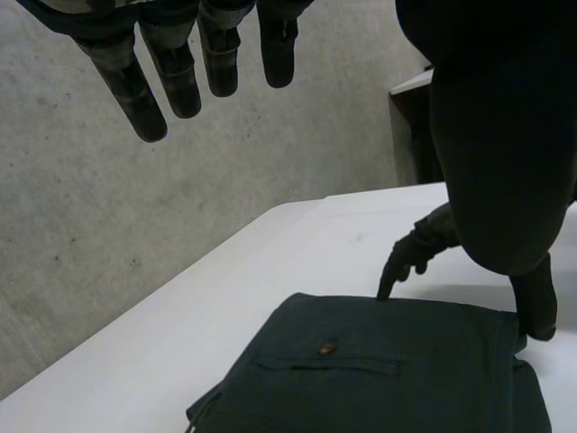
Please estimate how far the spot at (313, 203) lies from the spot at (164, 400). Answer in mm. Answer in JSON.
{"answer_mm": 599}

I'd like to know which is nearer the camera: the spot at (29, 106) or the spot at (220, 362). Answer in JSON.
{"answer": "spot at (220, 362)"}

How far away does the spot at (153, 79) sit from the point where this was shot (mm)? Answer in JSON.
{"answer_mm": 755}

